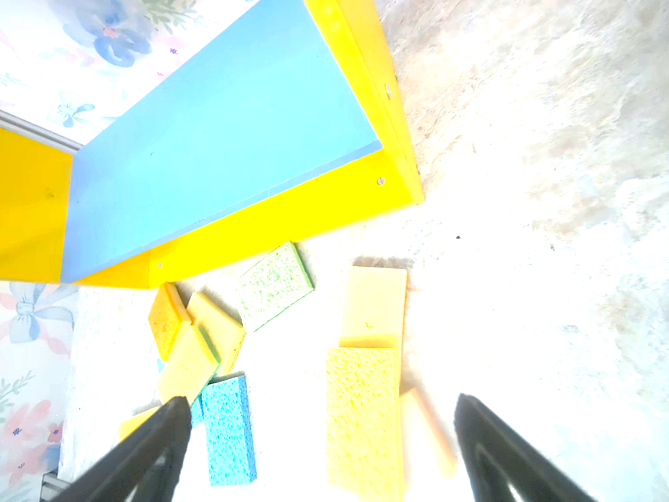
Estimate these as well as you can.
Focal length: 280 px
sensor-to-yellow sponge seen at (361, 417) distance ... 11 inches.
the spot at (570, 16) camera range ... 12 inches.
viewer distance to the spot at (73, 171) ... 17 inches.
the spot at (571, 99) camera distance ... 11 inches.
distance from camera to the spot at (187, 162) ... 12 inches.
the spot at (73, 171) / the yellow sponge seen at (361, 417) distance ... 21 inches.
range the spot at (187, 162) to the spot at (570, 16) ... 16 inches.
